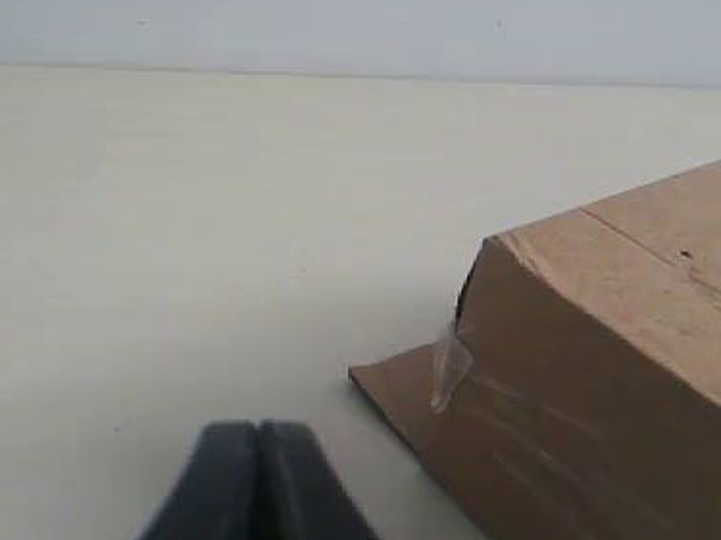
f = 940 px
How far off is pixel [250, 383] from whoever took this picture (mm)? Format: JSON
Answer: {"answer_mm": 401}
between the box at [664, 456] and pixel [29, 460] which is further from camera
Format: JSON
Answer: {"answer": "pixel [29, 460]"}
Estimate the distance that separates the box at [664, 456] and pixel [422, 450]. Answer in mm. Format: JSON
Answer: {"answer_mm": 116}
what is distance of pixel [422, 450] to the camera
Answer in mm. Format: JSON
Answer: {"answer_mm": 377}
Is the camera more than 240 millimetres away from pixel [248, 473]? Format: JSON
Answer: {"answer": false}
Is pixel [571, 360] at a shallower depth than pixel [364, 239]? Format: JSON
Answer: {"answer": true}
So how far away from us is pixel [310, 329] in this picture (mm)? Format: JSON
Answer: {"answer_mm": 435}
